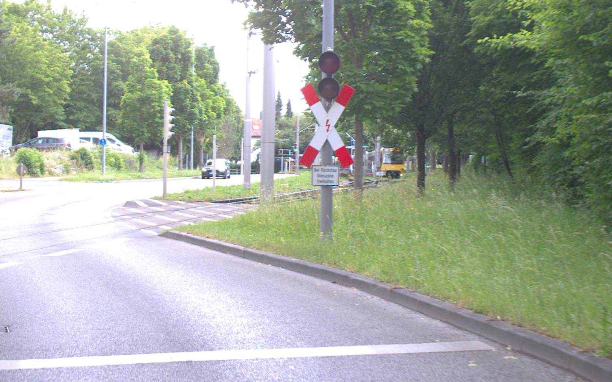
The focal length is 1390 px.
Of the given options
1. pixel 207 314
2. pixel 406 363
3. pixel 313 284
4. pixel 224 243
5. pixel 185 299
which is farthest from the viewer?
pixel 224 243

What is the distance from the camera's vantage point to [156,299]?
48.7ft

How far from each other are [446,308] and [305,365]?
313 cm

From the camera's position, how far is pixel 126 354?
10795 millimetres

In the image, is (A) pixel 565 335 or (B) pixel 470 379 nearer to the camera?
(B) pixel 470 379

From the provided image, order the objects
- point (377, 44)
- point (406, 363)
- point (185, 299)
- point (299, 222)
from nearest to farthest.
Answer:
point (406, 363) → point (185, 299) → point (299, 222) → point (377, 44)

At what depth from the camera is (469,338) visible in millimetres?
11624

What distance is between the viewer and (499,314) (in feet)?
39.0

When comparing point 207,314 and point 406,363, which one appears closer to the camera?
point 406,363

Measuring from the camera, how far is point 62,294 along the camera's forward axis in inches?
606

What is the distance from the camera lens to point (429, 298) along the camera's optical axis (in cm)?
1361

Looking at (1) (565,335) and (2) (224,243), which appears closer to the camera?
(1) (565,335)

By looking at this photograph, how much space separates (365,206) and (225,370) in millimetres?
17424

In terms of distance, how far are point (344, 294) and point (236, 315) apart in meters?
2.15

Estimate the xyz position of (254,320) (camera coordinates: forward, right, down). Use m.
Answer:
(13.08, -0.48, 1.20)

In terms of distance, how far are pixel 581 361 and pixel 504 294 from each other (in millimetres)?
2765

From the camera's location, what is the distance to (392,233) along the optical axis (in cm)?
2144

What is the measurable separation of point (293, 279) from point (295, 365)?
717 cm

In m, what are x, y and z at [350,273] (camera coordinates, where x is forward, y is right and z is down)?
(16.69, 0.53, 0.98)

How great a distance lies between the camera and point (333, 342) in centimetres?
1142

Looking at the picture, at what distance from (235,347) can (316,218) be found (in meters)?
13.0

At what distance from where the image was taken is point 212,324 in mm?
12774

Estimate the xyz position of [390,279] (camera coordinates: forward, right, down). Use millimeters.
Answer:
(15479, 941, 980)
